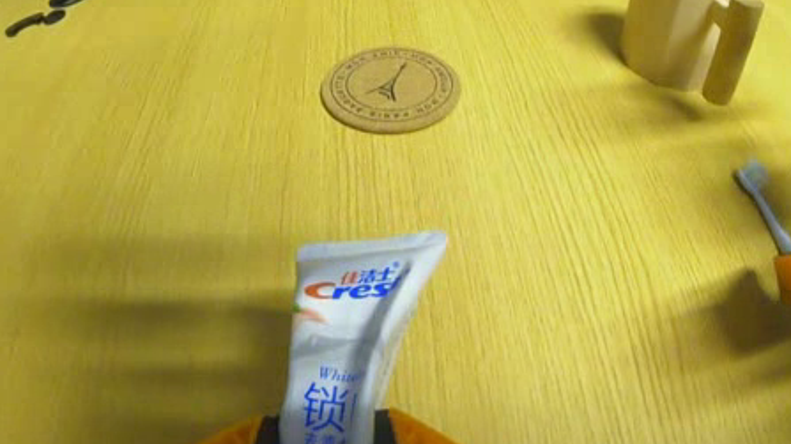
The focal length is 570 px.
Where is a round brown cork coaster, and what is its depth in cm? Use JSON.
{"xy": [390, 89], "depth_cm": 36.5}
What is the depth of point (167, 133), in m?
0.354
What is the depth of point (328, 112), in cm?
35.5
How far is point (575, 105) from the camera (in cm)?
33.2
